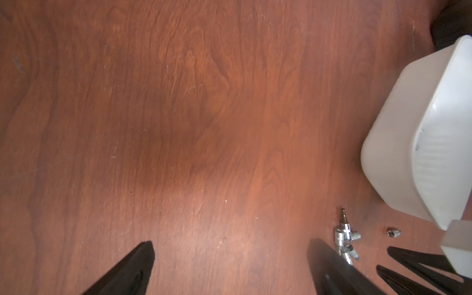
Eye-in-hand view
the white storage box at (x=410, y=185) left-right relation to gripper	Right
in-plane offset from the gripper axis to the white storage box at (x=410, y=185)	21.2 centimetres to the right / 3.5 centimetres down
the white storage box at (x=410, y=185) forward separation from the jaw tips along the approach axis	9.5 centimetres
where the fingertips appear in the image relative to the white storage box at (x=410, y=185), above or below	Below
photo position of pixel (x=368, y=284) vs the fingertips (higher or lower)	Lower
